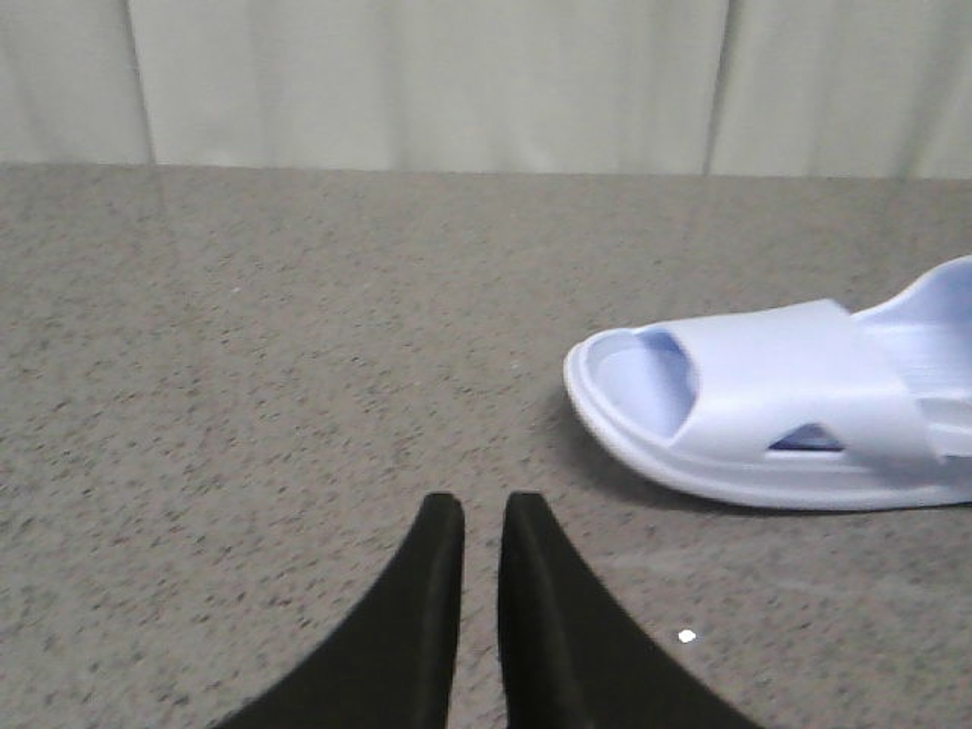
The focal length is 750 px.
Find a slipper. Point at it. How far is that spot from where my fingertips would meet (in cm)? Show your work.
Where the fingertips would meet: pixel (484, 547), depth ~ 11.6 cm
Slipper: pixel (805, 406), depth ~ 28.1 cm
Ahead = object depth - fingertip depth = 28.1 - 11.6 = 16.5 cm
Right of the fingertips ~ 11.9 cm
Down from the fingertips ~ -0.6 cm
Distance = sqrt(ahead**2 + right**2 + down**2) = sqrt(16.5**2 + 11.9**2 + (-0.6)**2) = 20.4 cm
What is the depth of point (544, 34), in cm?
54.6
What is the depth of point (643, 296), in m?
0.442
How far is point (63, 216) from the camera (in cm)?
48.2
